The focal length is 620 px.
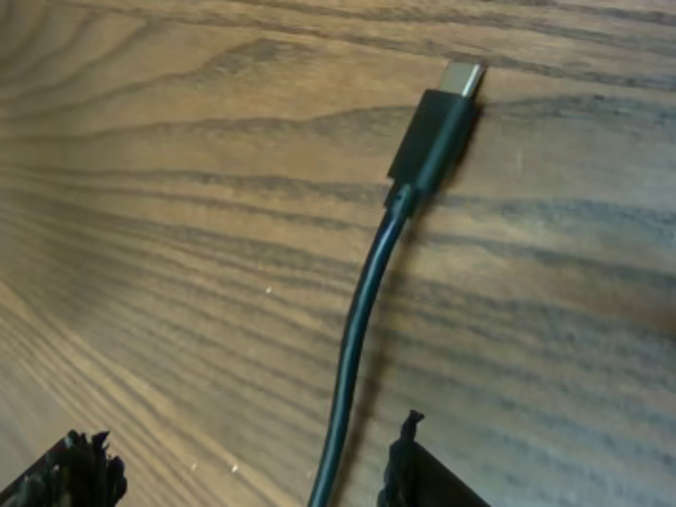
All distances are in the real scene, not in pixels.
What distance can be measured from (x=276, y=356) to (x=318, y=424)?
0.83 inches

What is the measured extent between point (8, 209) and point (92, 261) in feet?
0.223

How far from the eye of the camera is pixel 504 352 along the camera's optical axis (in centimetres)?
13.1

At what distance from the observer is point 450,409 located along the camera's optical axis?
0.458ft

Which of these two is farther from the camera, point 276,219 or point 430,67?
point 276,219

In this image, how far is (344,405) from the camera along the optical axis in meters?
0.150

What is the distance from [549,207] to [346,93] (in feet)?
0.172

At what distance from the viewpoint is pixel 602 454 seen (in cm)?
12.3

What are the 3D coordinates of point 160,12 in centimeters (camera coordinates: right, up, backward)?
(-5.4, 7.3, -17.9)

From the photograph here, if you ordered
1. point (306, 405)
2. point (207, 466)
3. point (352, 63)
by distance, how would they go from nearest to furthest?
1. point (352, 63)
2. point (306, 405)
3. point (207, 466)

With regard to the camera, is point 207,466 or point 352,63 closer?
point 352,63

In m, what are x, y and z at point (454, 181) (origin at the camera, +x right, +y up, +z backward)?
(0.024, 0.015, -0.133)

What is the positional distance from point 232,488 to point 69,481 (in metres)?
0.122

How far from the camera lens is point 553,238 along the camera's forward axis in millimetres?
123

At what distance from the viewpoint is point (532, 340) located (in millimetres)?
127

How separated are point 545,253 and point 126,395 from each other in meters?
0.154

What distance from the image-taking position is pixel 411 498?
0.272 ft

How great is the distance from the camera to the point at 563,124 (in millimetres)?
119

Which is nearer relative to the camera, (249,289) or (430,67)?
(430,67)

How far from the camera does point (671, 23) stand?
0.108m

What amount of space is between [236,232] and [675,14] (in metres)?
0.110

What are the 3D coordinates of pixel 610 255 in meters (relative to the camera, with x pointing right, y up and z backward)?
(0.048, 0.000, -0.117)

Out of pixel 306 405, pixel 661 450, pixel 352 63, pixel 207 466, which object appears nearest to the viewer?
pixel 661 450
